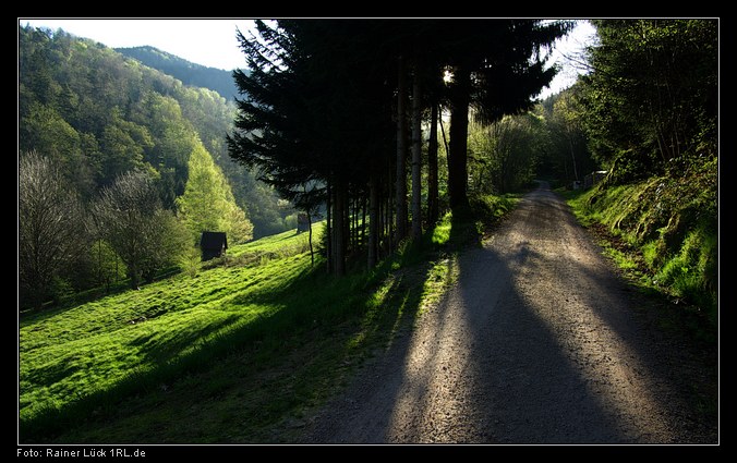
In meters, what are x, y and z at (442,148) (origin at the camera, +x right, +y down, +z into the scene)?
(5.00, -5.63, 26.61)

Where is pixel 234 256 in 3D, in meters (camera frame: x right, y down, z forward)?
(-16.55, 3.11, 48.53)

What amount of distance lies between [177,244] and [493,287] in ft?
140

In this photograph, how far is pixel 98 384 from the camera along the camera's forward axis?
45.7 feet

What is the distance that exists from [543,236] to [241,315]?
1253 cm

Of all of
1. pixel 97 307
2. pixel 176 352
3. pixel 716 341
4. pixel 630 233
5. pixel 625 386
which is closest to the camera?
pixel 625 386

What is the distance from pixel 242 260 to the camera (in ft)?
145

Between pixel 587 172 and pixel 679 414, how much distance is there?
50.1 m

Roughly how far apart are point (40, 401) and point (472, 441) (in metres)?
16.6

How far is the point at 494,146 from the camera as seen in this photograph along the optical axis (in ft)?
130

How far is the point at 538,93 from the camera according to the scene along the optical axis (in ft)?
53.2

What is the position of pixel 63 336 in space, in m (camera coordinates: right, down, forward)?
(-19.16, 6.58, 24.62)

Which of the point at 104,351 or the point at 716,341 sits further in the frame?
the point at 104,351

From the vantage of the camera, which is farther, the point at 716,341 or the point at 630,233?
the point at 630,233

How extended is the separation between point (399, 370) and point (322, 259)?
23296 mm

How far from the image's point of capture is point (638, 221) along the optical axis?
1146cm

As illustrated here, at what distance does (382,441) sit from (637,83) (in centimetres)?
1653

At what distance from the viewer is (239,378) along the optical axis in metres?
5.75

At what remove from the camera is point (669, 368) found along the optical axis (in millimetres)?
4605

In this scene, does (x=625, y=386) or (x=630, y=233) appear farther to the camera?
(x=630, y=233)

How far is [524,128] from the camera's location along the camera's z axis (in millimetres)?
42750

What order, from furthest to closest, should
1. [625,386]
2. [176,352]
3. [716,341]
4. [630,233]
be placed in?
[176,352] > [630,233] > [716,341] > [625,386]

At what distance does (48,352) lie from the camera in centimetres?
2028
